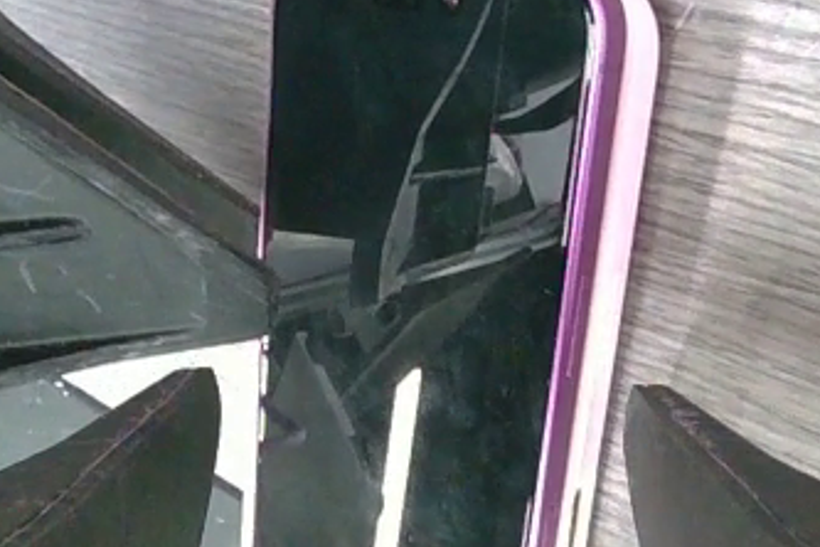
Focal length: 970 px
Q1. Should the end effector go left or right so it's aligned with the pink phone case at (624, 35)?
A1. right

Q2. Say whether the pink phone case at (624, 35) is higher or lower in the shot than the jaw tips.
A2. higher

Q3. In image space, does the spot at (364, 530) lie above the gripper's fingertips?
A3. no

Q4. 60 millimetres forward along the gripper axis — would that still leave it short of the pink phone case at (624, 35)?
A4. no

